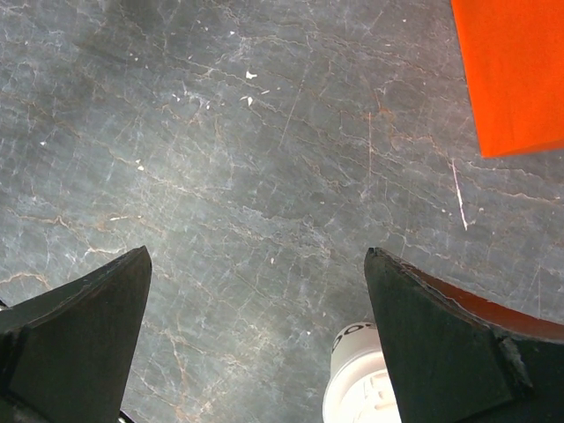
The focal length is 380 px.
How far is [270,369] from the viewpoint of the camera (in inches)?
14.91

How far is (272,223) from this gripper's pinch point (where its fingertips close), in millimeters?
227

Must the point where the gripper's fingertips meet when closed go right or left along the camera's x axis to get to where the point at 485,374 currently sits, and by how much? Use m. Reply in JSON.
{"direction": "right", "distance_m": 0.048}

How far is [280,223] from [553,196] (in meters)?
0.256

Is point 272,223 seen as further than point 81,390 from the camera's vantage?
Yes

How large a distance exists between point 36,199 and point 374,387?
0.368 m

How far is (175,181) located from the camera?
37.9 centimetres

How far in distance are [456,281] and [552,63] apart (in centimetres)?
20.0

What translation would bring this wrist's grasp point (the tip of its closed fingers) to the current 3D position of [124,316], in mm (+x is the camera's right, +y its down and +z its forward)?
(-40, 16, -32)

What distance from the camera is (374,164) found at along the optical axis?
0.371 meters

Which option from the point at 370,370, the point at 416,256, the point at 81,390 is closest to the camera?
the point at 81,390

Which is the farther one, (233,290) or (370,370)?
(233,290)

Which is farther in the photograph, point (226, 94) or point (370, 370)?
point (226, 94)

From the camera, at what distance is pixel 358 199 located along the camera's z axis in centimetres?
37.2

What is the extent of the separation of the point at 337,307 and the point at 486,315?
30.1cm

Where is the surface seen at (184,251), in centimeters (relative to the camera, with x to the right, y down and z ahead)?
(-9.9, 4.1, 38.0)

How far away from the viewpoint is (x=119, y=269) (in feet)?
0.374

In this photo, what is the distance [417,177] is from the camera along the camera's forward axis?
0.370 metres

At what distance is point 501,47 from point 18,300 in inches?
20.07

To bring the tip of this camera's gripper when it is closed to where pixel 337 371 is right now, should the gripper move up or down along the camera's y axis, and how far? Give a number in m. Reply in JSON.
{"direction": "down", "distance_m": 0.099}

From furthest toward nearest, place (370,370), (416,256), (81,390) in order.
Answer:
(416,256), (370,370), (81,390)

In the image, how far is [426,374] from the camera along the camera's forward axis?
9.6 cm

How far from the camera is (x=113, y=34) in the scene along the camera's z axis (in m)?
0.378

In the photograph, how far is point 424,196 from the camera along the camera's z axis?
0.370 metres

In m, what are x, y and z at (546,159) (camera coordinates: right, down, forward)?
(0.246, -0.049, 0.366)

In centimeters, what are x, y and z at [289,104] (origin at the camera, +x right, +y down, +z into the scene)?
(0.7, -10.4, 37.3)

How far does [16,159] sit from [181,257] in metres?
0.205
